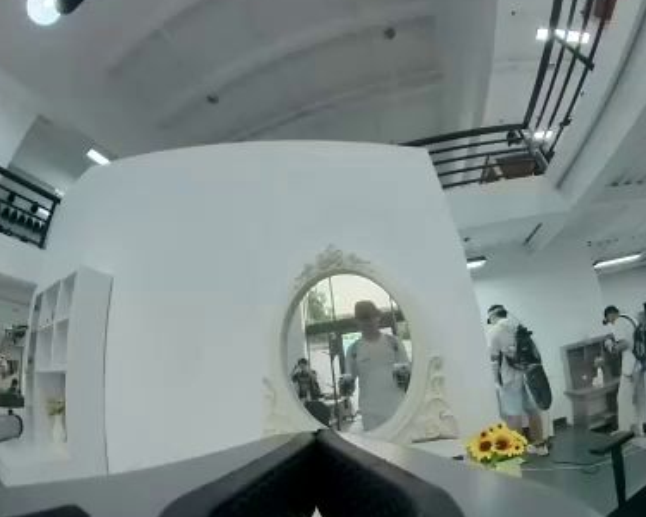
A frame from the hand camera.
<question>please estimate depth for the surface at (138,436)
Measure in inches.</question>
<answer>about 38.1 inches</answer>
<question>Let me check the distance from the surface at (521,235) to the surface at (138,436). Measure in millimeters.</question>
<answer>about 4407 millimeters</answer>
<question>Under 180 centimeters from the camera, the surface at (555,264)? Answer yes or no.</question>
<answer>no</answer>
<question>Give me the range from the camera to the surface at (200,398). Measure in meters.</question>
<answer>about 0.932 meters</answer>
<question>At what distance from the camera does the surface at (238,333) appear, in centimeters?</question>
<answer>about 99.1 centimeters</answer>
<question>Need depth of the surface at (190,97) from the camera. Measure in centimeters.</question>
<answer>about 397.2 centimeters</answer>
